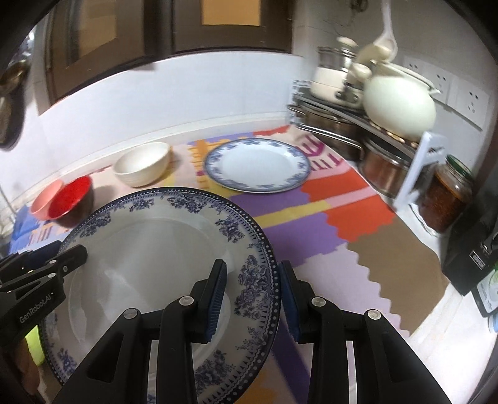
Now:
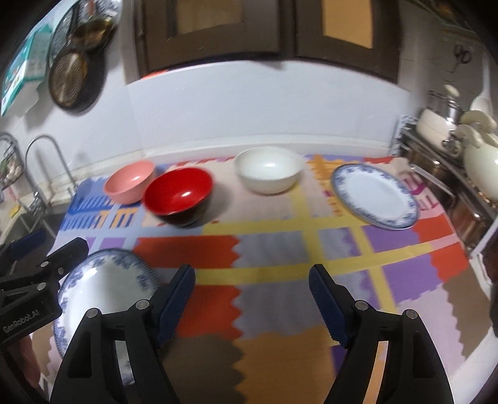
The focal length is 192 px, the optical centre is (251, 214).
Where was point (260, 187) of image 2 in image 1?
[131, 181]
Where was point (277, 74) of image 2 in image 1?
[151, 75]
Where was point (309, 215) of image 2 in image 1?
hidden
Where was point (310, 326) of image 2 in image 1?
hidden
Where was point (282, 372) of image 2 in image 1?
hidden
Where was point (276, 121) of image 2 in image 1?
[157, 118]
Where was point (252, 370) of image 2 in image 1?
hidden
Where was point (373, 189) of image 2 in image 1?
[256, 159]
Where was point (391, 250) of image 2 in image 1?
[263, 214]
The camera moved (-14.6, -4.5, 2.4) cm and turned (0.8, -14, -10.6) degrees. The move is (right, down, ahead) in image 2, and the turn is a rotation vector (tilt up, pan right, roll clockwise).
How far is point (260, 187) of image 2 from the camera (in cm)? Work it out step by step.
Match in image 1: (131, 181)
Lens distortion: too large to triangulate
Depth ≈ 33.0 cm
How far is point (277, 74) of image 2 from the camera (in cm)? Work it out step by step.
Match in image 1: (151, 75)
Lens distortion: too large to triangulate
Depth ≈ 33.4 cm
